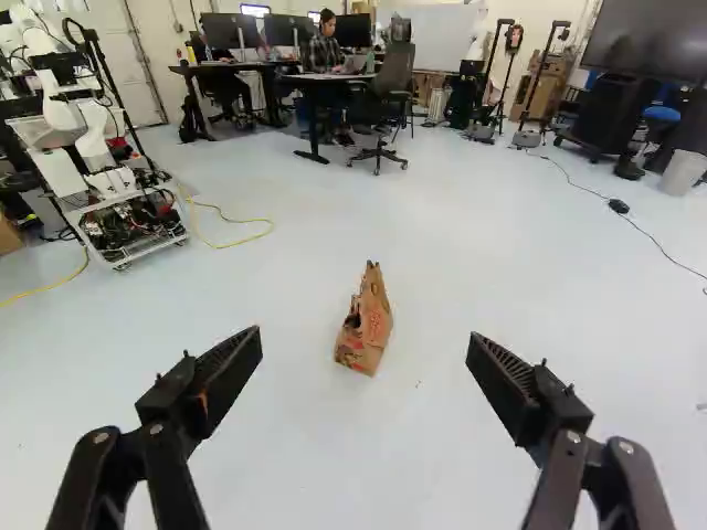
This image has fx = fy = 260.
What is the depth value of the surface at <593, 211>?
about 2.28 m
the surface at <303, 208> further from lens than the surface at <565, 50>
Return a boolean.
false
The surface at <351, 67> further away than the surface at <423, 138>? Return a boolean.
false
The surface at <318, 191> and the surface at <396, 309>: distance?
about 1.61 m
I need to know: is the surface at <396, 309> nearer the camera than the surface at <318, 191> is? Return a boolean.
true
